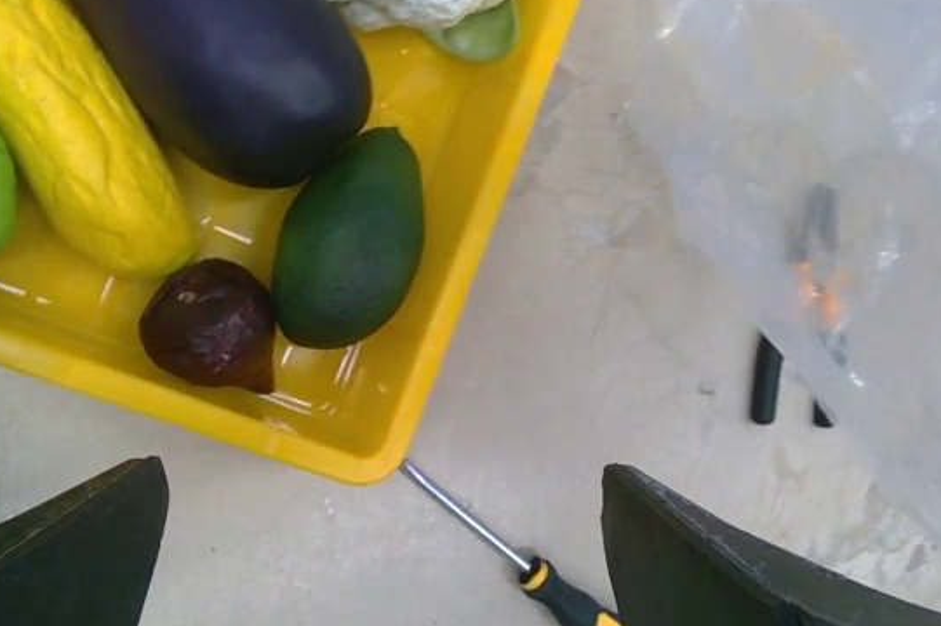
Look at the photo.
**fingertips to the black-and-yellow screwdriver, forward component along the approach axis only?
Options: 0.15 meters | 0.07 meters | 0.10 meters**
0.07 meters

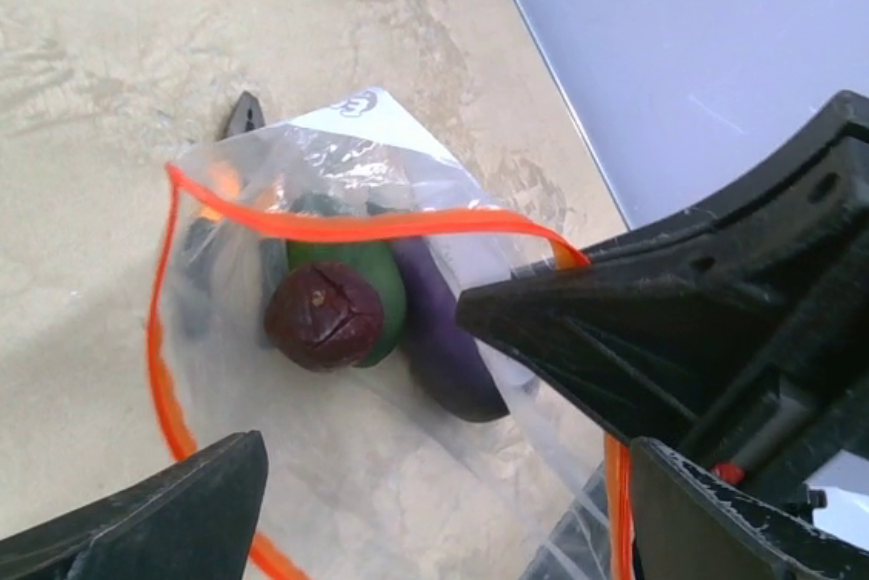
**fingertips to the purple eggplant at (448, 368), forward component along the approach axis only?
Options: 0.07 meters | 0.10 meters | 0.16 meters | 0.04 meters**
0.16 meters

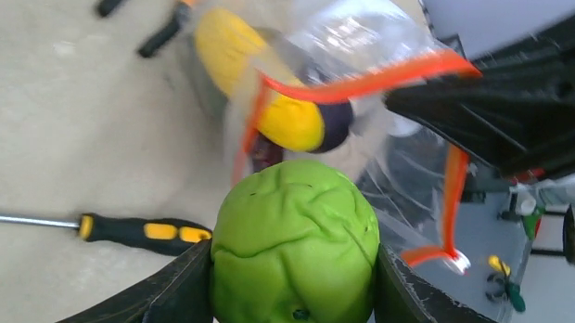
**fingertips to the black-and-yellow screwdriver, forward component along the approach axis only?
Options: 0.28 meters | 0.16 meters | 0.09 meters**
0.09 meters

